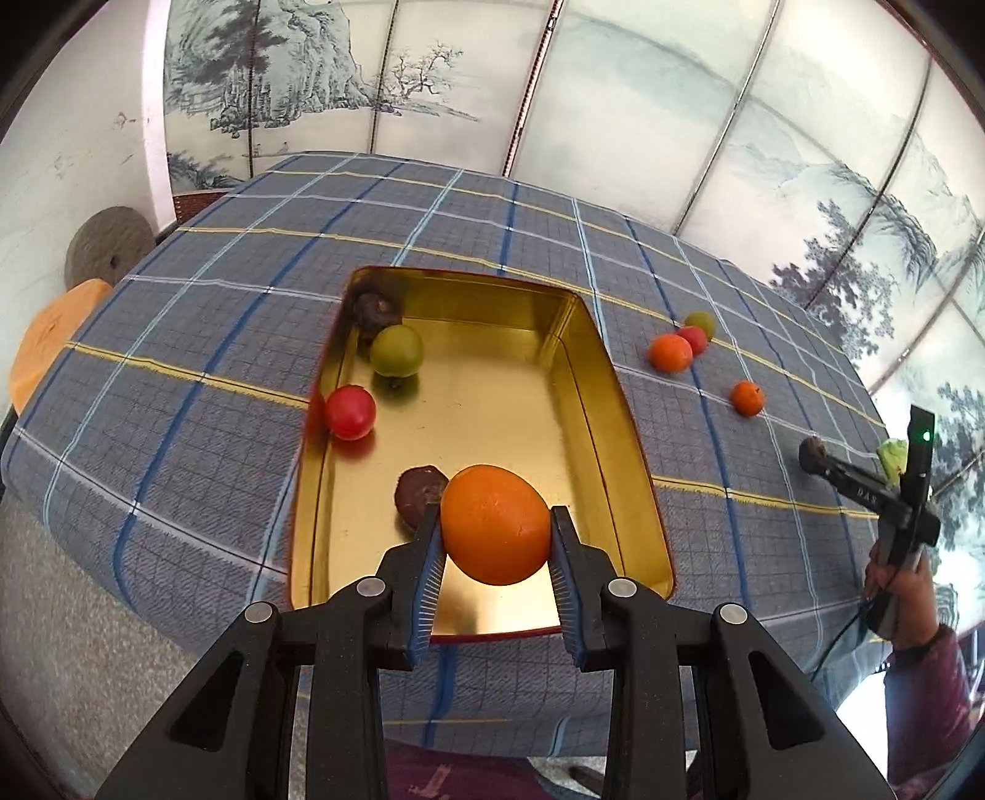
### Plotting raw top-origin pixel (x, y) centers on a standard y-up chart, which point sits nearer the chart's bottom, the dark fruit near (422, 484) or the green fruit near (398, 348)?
the green fruit

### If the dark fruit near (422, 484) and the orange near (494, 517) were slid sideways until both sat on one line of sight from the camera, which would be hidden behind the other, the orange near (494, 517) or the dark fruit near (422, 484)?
the dark fruit

